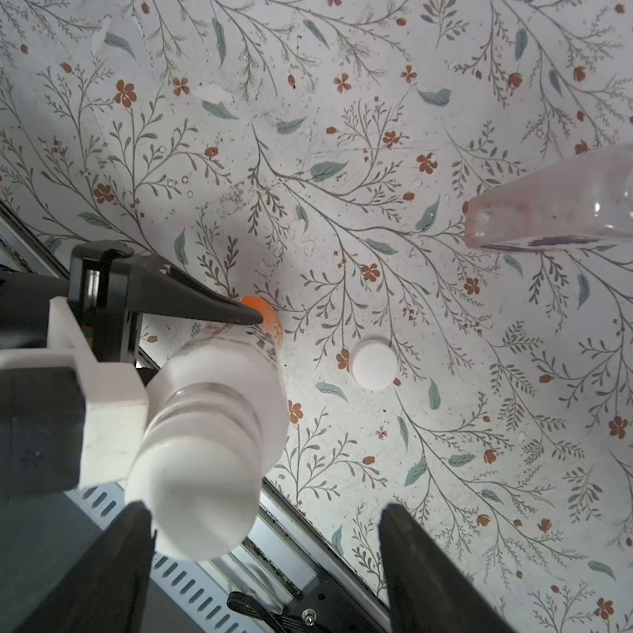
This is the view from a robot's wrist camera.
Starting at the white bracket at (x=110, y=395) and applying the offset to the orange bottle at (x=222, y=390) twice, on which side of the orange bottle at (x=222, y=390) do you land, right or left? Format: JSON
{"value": "right"}
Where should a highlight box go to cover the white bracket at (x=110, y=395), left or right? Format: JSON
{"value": "left"}
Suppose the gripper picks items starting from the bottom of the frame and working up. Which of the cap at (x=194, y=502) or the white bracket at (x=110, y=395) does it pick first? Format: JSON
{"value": "the cap"}
